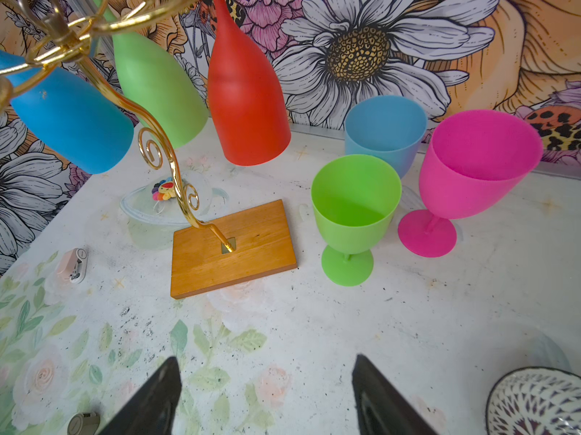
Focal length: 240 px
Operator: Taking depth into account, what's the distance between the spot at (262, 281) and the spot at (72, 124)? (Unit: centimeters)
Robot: 29.7 cm
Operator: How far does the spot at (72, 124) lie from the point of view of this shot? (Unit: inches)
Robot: 8.8 in
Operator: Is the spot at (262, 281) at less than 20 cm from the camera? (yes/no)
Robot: No
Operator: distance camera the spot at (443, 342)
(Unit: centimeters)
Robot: 31.2 cm
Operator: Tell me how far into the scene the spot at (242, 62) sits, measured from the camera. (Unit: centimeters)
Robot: 22.2 cm
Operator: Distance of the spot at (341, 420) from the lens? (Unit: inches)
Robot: 11.2 in
